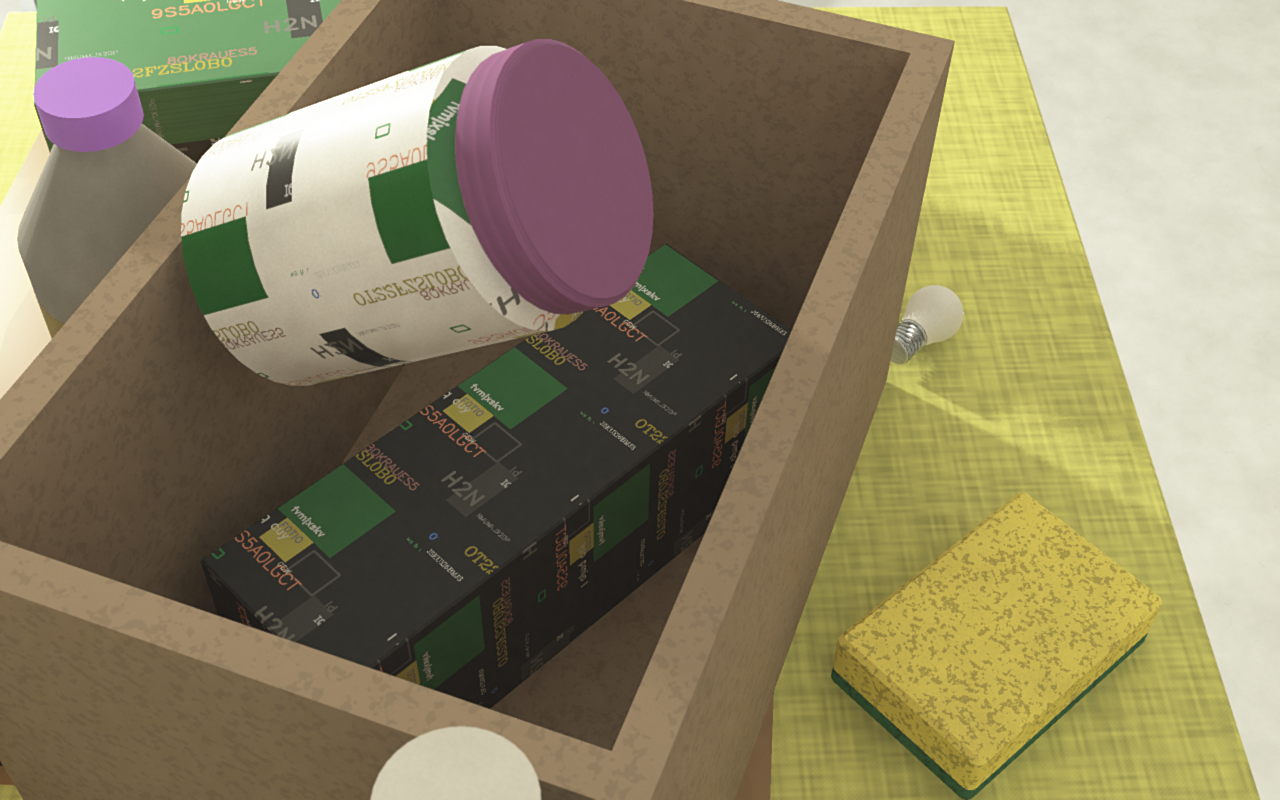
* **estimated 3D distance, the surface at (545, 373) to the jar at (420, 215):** 155mm.
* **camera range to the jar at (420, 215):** 403mm.
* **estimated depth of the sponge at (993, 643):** 544mm.
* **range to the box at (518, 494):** 517mm.
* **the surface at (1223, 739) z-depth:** 551mm.
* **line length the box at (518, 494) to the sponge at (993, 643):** 171mm.
